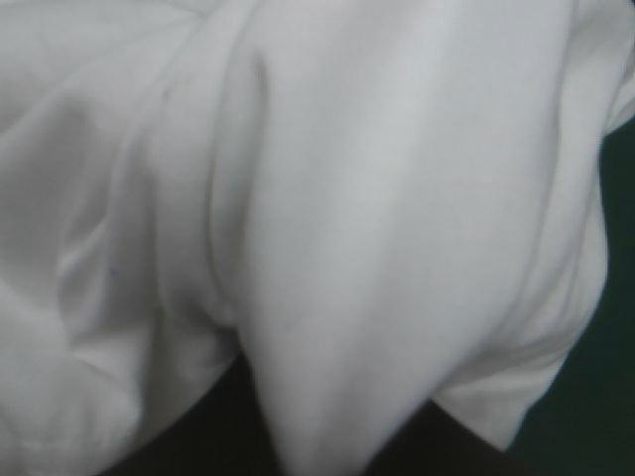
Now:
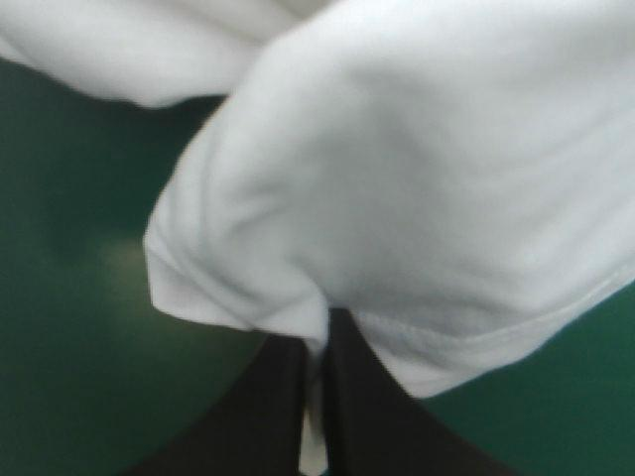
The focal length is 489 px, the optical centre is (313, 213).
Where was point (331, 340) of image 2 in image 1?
on the gripper
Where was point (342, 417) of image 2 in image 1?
on the gripper
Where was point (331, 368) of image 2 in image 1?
on the gripper
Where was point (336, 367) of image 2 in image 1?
on the gripper
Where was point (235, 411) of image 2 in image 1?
on the gripper
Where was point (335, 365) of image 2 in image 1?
on the gripper
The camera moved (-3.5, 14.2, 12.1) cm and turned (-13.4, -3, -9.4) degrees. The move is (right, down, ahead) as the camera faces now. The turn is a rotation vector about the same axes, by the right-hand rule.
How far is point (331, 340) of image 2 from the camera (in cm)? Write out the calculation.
Same point in image 1: it moves with the camera, so can't triangulate
Depth ~ 9.8 cm
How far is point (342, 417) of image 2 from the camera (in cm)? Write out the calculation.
Same point in image 1: it moves with the camera, so can't triangulate
Depth ~ 7.3 cm
